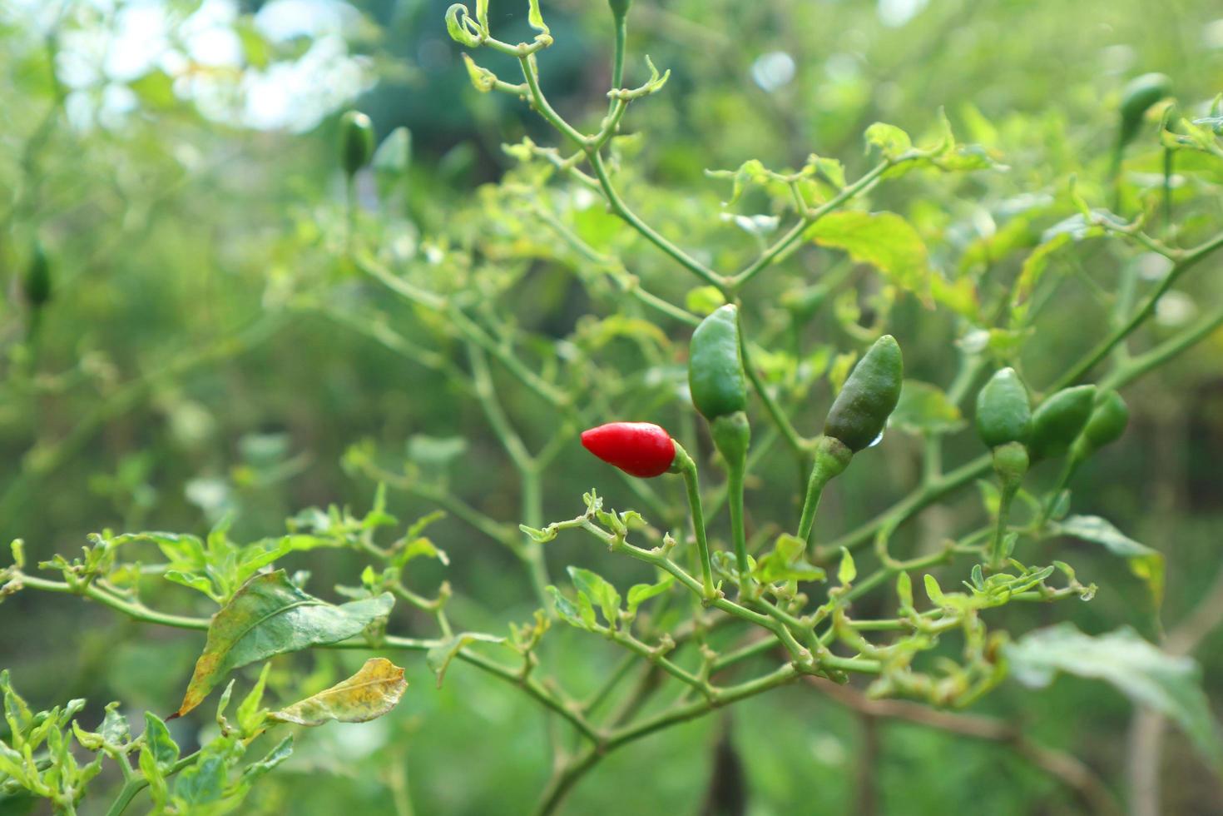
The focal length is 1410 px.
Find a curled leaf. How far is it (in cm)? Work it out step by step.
Pixel: (350, 698)
Endpoints: (268, 718), (403, 679)
Size in pixels = √((403 - 268)² + (718 - 679)²) = 141 px
Physical size ≈ 3.1 cm
Distance = focal length × physical size / size in pixels = 1410 × 3.1 / 141 = 31.0 cm
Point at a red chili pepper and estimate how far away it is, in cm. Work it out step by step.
Pixel: (632, 447)
Endpoints: (582, 435), (674, 456)
Size in pixels = √((674 - 582)² + (456 - 435)²) = 94 px
Physical size ≈ 1.9 cm
Distance = focal length × physical size / size in pixels = 1410 × 1.9 / 94 = 28.5 cm
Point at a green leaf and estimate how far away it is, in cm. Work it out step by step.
Pixel: (273, 629)
Endpoints: (197, 661), (388, 592)
Size in pixels = √((388 - 197)² + (661 - 592)²) = 203 px
Physical size ≈ 4.3 cm
Distance = focal length × physical size / size in pixels = 1410 × 4.3 / 203 = 29.9 cm
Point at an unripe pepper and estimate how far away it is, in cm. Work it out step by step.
Pixel: (855, 420)
Endpoints: (799, 537), (894, 339)
Size in pixels = √((894 - 799)² + (537 - 339)²) = 220 px
Physical size ≈ 4.5 cm
Distance = focal length × physical size / size in pixels = 1410 × 4.5 / 220 = 28.8 cm
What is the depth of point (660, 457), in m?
0.283
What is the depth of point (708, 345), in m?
0.277
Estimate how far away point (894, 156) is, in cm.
32.9
